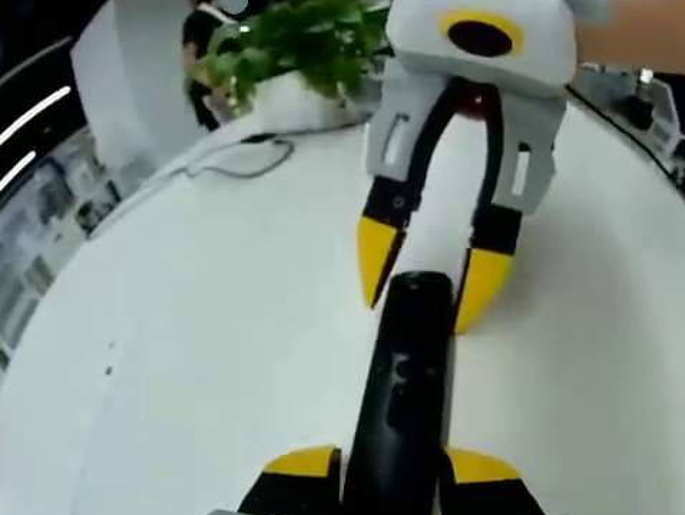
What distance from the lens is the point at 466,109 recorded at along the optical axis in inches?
5.78

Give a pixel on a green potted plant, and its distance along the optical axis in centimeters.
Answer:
(295, 50), 40.4 centimeters

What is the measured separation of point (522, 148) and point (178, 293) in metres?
0.299

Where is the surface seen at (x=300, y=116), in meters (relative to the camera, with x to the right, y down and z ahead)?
(-0.092, -0.279, 0.554)

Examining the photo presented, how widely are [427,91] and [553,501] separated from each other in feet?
0.665

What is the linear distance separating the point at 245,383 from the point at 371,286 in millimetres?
101

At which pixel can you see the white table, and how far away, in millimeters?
(178, 357), 204 millimeters

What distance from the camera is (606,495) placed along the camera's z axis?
65 mm

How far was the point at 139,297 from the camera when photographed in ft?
0.940

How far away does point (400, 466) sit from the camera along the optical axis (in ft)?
0.301

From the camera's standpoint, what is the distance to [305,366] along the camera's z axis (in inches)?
6.76

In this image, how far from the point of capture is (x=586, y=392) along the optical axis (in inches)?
4.30

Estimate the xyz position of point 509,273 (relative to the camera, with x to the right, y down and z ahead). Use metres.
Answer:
(0.114, 0.009, 0.186)

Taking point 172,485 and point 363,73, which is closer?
point 172,485

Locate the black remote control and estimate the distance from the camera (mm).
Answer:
(400, 408), 111 mm

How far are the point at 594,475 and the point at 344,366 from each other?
150mm

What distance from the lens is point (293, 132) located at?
0.588 meters

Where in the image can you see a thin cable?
(244,177)

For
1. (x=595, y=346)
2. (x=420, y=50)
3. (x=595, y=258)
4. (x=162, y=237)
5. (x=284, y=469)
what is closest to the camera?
(x=284, y=469)

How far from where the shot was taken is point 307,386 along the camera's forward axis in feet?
0.529

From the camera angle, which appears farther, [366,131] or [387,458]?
[366,131]
